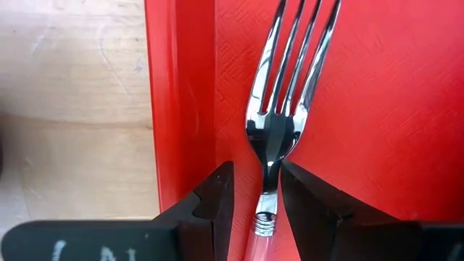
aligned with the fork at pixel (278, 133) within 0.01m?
No.
